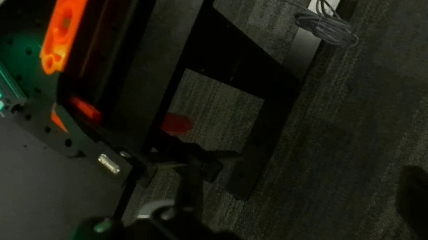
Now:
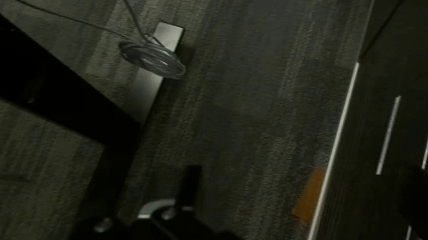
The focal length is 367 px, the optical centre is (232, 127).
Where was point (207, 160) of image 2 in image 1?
[359, 118]
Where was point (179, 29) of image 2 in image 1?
out of view
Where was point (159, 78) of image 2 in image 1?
[319, 35]
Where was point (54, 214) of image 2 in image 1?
[219, 150]
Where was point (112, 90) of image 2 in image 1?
[271, 42]
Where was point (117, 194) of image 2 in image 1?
[273, 141]
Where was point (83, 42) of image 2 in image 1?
out of view
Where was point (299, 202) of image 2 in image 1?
out of view
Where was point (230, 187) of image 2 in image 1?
[381, 148]
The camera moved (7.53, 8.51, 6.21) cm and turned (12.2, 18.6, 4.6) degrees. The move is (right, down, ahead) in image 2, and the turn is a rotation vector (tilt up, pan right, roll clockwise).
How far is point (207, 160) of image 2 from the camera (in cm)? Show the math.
Same point in image 1: (359, 118)
Lens distortion: small
Corrected for the turn = (359, 118) rotated by (-12.2, -18.6, -4.6) degrees = (238, 191)
Parallax in x = 238 - 207 = 31 px
Pixels from centre = 238 - 232 = 6 px
Depth = (focal length * move right - pixels from centre * move ahead) / parallax = (367 * 7.53 - 6 * 6.21) / 31 = (2763.51 - 37.26) / 31 = 2726.25 / 31 = 87.9 cm
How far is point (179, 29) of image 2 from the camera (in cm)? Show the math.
Same point in image 1: out of view, so can't triangulate
Depth by eye ~ 88.4 cm
